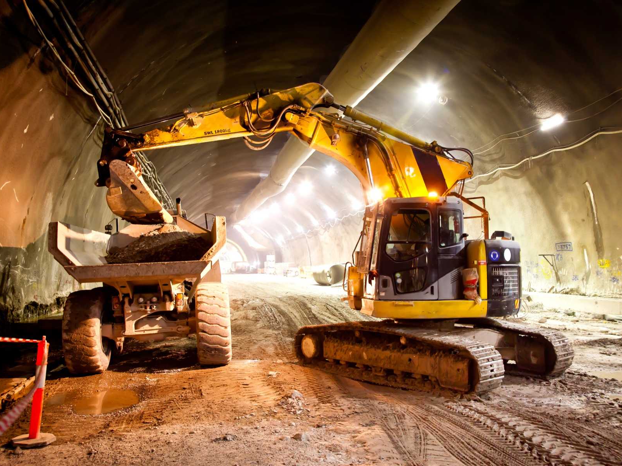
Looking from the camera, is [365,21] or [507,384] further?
[365,21]

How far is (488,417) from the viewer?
3672 millimetres

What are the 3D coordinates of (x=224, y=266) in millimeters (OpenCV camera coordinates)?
(-8500, 3340, 40321)

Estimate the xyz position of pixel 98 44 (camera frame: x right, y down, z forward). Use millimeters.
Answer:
(-3127, -2775, 6007)

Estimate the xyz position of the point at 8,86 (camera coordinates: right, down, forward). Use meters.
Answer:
(-3.76, -1.83, 5.05)

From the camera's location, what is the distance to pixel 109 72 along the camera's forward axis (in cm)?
669

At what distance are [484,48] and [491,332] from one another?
22.5 ft

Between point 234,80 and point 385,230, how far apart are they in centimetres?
707

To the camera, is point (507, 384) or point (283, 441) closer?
point (283, 441)

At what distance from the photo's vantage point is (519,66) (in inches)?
357

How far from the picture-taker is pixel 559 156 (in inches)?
383

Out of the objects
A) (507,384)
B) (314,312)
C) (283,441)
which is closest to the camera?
(283,441)

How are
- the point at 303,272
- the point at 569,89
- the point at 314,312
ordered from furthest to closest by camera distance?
the point at 303,272
the point at 314,312
the point at 569,89

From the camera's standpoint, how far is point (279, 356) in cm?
621

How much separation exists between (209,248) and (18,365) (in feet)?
10.0

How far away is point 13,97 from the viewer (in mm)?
5210

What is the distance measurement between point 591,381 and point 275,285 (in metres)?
15.8

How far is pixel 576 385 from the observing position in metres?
4.61

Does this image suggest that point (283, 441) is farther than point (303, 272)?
No

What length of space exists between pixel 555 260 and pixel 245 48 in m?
9.04

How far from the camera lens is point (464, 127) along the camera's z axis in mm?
11700

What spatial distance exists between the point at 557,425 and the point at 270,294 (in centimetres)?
1237

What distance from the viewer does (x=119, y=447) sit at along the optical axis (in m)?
3.04
